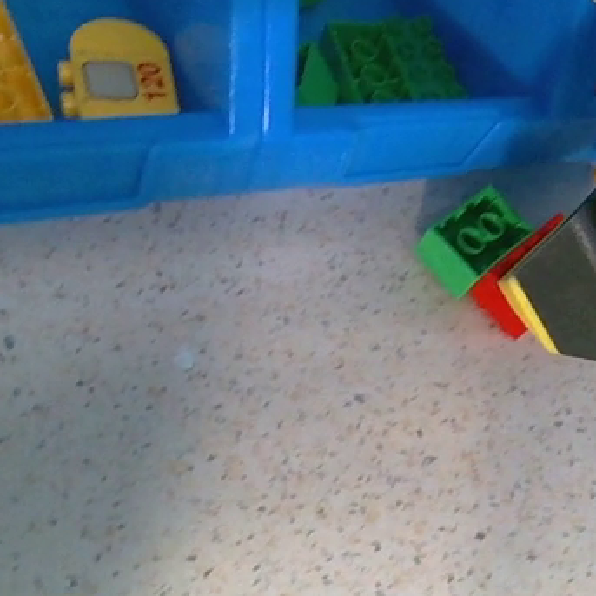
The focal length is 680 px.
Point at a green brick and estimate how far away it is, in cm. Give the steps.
Position in the image: (468, 244)
Endpoints: (449, 216), (494, 264)
Span in pixels = sqrt((494 - 449)^2 + (264 - 216)^2) = 66 px
Real span ≈ 3.1 cm
Distance from the camera = focal length * real span / span in pixels = 680 * 3.1 / 66 = 31.9 cm
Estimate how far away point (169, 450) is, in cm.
24.9
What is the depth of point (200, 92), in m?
0.260
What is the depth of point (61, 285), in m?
0.261
